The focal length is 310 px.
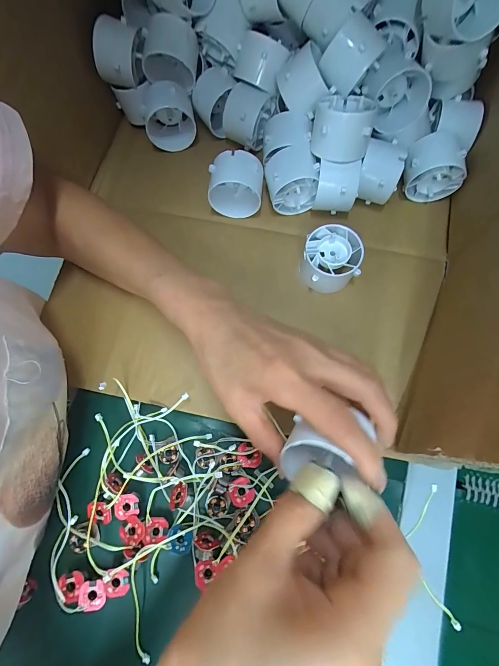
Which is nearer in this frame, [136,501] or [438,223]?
[136,501]

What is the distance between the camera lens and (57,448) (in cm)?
22.3

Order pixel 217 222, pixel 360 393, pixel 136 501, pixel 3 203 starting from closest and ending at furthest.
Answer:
pixel 360 393, pixel 3 203, pixel 136 501, pixel 217 222

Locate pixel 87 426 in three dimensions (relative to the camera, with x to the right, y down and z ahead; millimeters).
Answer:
(-142, 82, 274)

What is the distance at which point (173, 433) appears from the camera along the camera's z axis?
0.886 ft

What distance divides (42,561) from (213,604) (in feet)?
0.673

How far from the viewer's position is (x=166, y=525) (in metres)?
0.244

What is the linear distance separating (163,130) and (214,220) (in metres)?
0.118

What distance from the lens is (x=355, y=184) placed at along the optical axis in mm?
272

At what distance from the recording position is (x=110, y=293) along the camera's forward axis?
11.27 inches

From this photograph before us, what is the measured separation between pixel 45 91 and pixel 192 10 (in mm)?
154

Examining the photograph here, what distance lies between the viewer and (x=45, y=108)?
32.1 cm

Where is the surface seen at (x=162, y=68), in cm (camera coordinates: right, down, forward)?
(-8.2, -24.9, 29.4)

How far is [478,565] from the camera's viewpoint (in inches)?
9.88

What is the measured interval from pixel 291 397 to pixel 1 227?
0.216 m

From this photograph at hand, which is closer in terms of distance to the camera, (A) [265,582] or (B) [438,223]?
(A) [265,582]

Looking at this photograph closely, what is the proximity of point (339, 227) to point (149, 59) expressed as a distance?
0.231m

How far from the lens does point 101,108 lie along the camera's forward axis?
33.4 cm

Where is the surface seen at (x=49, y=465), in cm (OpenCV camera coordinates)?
(-13.7, 9.1, 21.4)

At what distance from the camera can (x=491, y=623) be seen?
242 mm

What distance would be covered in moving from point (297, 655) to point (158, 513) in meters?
0.172

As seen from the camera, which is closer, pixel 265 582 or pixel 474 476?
pixel 265 582

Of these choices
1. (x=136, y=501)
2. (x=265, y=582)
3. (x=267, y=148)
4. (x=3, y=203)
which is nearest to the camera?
(x=265, y=582)
